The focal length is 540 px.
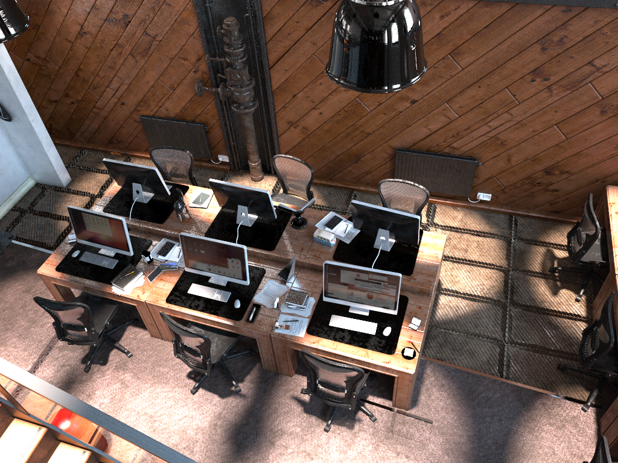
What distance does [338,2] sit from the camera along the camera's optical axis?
18.7 ft

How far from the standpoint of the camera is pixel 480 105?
605 cm

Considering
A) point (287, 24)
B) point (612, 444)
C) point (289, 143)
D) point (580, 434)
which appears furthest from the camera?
point (289, 143)

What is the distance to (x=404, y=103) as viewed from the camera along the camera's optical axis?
20.8ft

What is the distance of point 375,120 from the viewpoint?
21.7 ft

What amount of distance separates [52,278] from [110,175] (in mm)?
2654

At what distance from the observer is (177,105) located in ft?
24.3

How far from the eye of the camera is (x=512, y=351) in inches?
220

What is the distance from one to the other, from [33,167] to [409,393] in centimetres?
621

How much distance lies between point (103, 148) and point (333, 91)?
4.05 m

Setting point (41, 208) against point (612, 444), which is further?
point (41, 208)

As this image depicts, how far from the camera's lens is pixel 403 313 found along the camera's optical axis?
5.11 meters

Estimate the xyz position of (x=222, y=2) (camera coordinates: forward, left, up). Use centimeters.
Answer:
(631, 102, 271)

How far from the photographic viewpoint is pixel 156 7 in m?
6.40

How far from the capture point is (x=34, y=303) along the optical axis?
21.1 feet

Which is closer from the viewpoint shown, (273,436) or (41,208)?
(273,436)

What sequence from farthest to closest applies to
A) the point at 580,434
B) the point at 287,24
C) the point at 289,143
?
the point at 289,143 → the point at 287,24 → the point at 580,434

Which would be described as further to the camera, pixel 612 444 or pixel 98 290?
pixel 98 290

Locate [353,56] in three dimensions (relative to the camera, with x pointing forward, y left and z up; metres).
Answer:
(2.20, -0.19, 0.72)

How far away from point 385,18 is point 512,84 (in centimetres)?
421

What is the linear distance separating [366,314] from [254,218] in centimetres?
182

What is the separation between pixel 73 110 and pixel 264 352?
5.14m

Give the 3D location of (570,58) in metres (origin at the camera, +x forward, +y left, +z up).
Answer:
(5.40, -2.64, 1.75)
